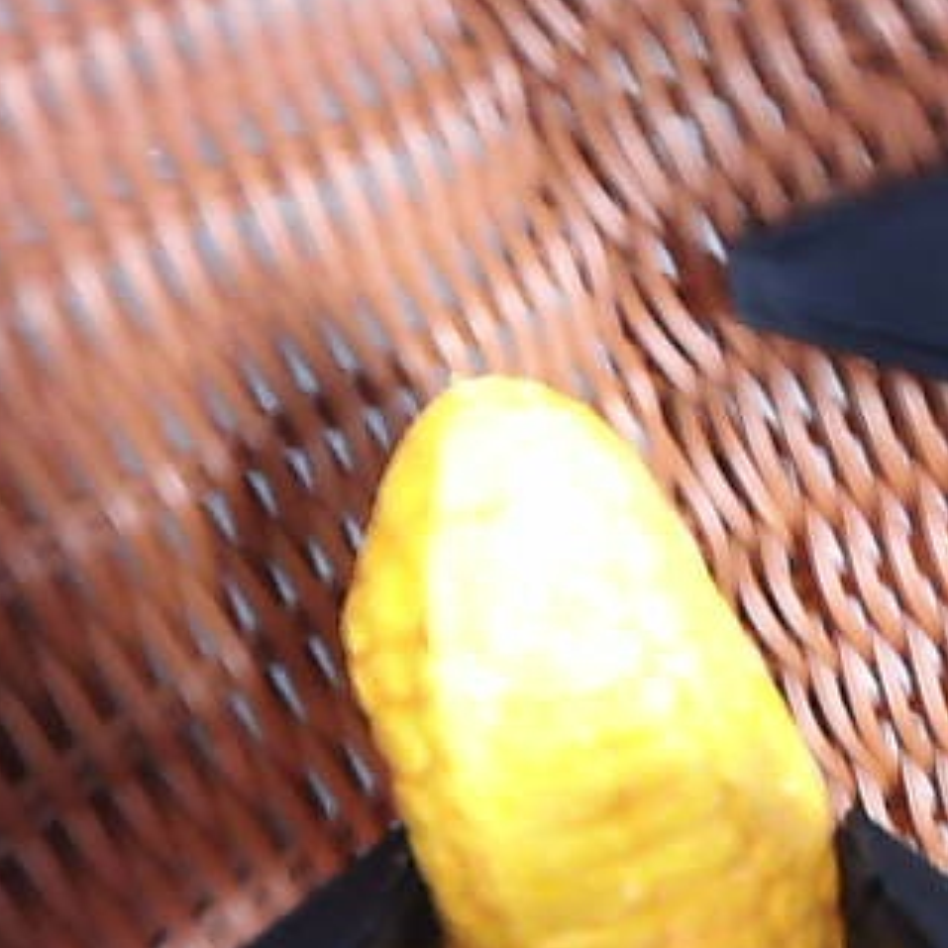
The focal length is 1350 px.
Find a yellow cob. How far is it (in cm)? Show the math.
Position in the image: (607, 789)
Edge pixels: (444, 922), (820, 791)
Apparent size = sqrt((820 - 444)**2 + (922 - 791)**2) = 398 px
Physical size ~ 4.8 cm
Depth = focal length * physical size / apparent size = 1350 * 4.8 / 398 = 16.3 cm
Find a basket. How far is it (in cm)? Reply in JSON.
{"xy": [105, 197], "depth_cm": 18.1}
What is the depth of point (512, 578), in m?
0.151
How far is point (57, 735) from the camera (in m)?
0.179
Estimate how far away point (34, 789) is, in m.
0.177
